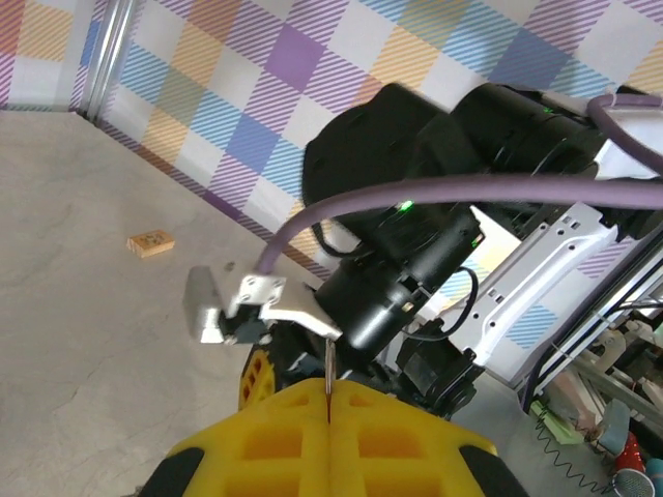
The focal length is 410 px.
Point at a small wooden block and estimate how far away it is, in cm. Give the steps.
Pixel: (155, 242)
Endpoints: (130, 248), (173, 238)
Apparent size = sqrt((173 - 130)^2 + (248 - 238)^2) = 44 px
Physical size: about 6.2 cm
Distance = focal length * physical size / apparent size = 410 * 6.2 / 44 = 57.8 cm
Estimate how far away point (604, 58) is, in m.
0.61
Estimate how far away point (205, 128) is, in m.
0.81
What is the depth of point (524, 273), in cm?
42.3
